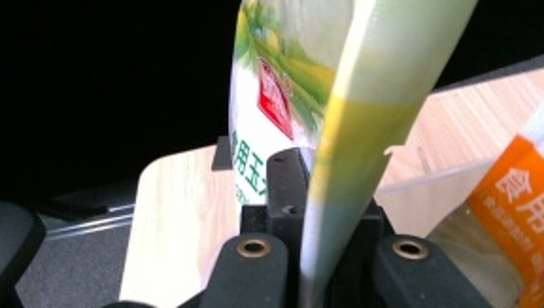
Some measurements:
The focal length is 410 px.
Would you say pixel 27,214 is behind pixel 463,184, depth-wise, from the camera's view? True or false?
true
Pixel 129,157 — depth?
Estimated at 1073 mm.
How far from pixel 29,191 is pixel 129,157?
~306 mm
Distance from camera to pixel 29,131: does it exceed 770 mm? True or false?
true
Let me know whether pixel 286,231 is farther from the camera than 50 mm. True or false?
true
At what distance from the camera does pixel 29,191 appear?
Looks like 1109 mm.
Compute the depth of pixel 499,222 in camera coordinates.
Pixel 499,222 sits about 175 mm away.
Distance from pixel 29,131 to pixel 286,231?
The distance is about 1082 mm.
